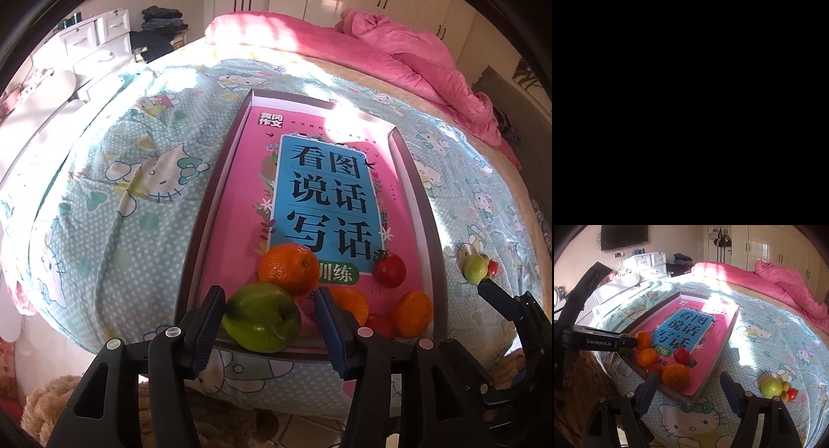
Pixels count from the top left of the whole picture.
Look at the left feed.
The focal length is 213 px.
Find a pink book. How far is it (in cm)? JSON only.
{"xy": [325, 193], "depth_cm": 20.3}
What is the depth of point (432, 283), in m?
0.162
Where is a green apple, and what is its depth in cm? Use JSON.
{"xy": [261, 317], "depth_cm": 10.4}
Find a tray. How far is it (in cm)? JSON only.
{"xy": [423, 193], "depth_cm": 19.7}
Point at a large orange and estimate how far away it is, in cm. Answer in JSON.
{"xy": [289, 269], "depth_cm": 13.1}
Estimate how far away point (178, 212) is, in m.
0.170
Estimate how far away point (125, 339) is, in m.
0.127
